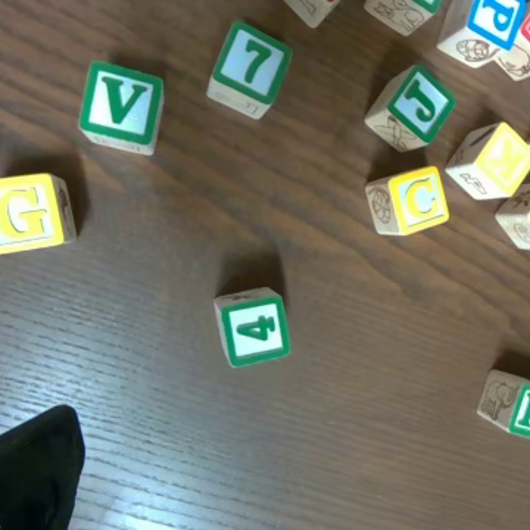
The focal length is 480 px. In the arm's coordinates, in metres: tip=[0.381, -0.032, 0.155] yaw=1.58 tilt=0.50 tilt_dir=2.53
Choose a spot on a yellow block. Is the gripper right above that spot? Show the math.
Yellow block: at (417, 193)
Where the gripper would land: (217, 320)
Gap right in the image ≈ 0.101 m
Gap up in the image ≈ 0.063 m
Image right, in the arm's axes = (cos(yaw), sin(yaw)) = (cos(1.58), sin(1.58)) = (-0.009, 1.000)
Image up, in the arm's axes = (-sin(yaw), cos(yaw)) = (-1.000, -0.009)
Move = gap right × image right + gap up × image up = 0.101 × (-0.009, 1.000) + 0.063 × (-1.000, -0.009) = (-0.064, 0.100) m
New position = tip + move = (0.381, -0.032) + (-0.064, 0.100) = (0.317, 0.068) m
Distance to move = √((-0.064)² + 0.100²) = 0.119 m
Lined up (within 0.02 m)? 0.119 ≥ 0.02, so no
